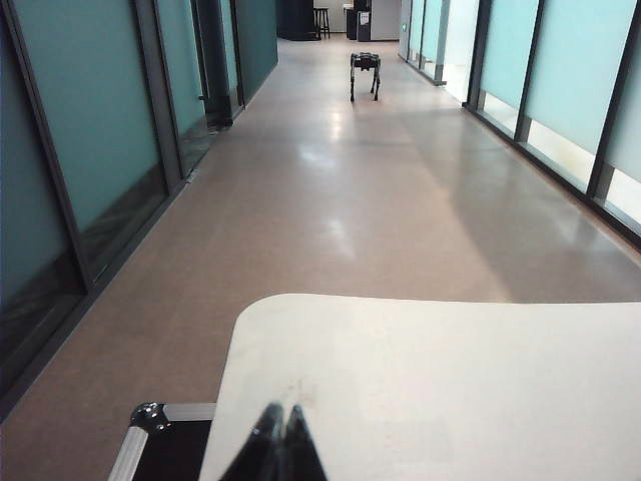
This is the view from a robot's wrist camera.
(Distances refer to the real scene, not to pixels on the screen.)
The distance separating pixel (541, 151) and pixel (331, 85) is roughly 3.14 m.
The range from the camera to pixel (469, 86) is 4.26 m.
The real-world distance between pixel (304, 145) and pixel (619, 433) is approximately 3.33 m.
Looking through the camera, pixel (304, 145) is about 3.49 m away.
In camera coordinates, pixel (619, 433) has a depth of 0.29 m.
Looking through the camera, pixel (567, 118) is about 2.70 m away.
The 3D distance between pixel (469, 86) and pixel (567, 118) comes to 1.73 m.
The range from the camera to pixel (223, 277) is 1.85 m.
